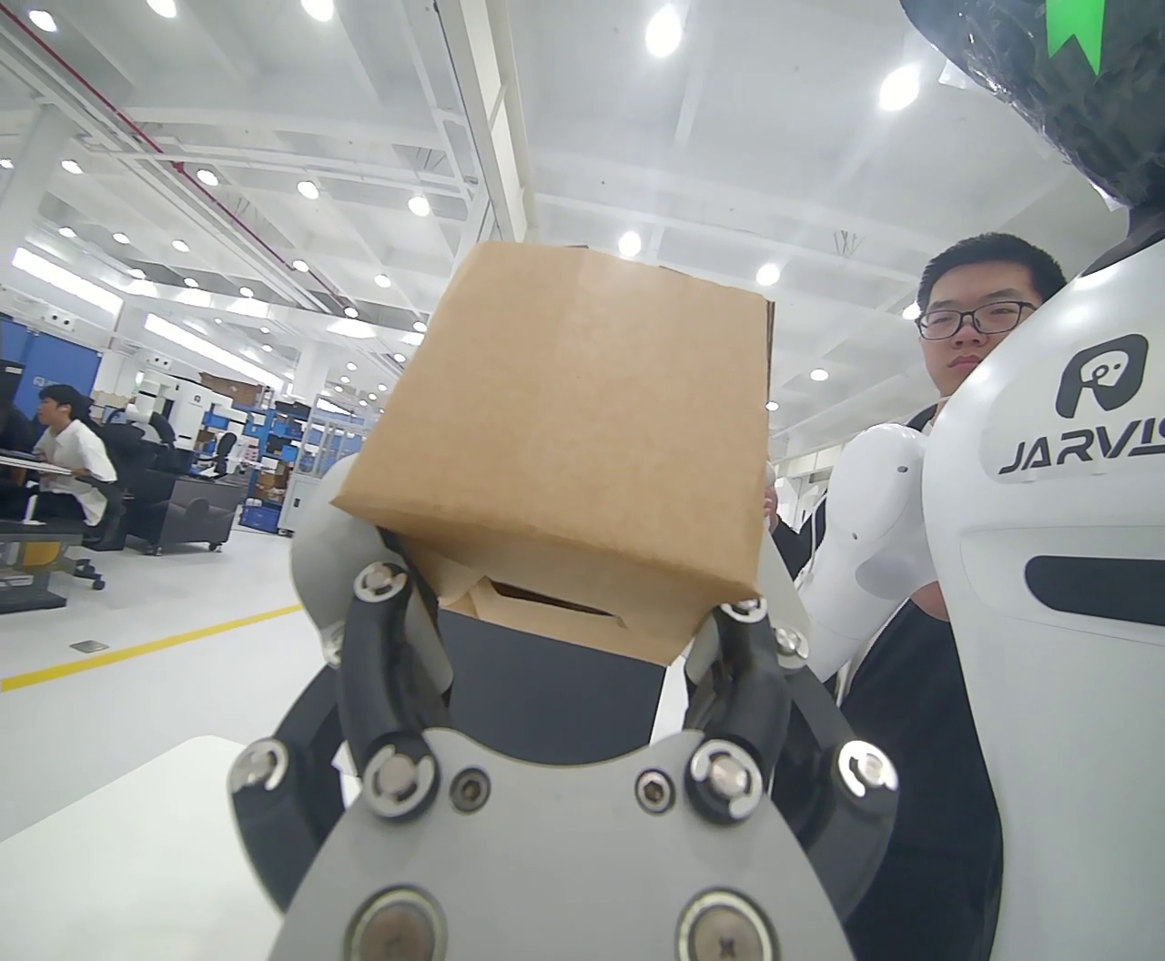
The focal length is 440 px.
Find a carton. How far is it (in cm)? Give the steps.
Location: (564, 459)
Endpoints: (389, 398), (761, 491)
Apparent size = √((761 − 389)² + (491 − 398)²) = 383 px
Actual size ≈ 7.9 cm
Distance = focal length × actual size / apparent size = 440 × 7.9 / 383 = 9.1 cm
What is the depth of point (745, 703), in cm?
7.3
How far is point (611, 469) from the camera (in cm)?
8.5
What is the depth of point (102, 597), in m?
2.44
